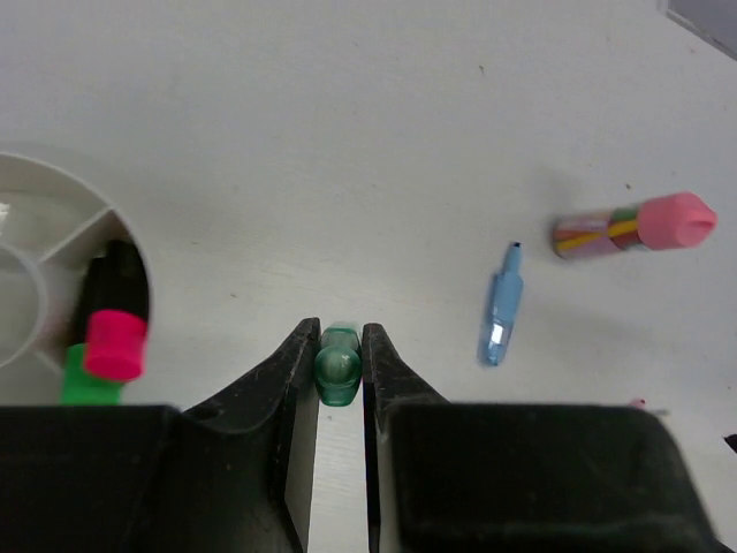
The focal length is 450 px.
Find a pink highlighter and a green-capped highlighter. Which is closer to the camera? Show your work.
Pink highlighter: pixel (674, 221), depth ≈ 32.7 cm
Green-capped highlighter: pixel (339, 357), depth ≈ 11.9 cm
Depths: 11.9 < 32.7
Closer to the camera: green-capped highlighter
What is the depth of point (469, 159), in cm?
41.5
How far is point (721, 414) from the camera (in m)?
0.510
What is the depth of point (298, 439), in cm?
9.2
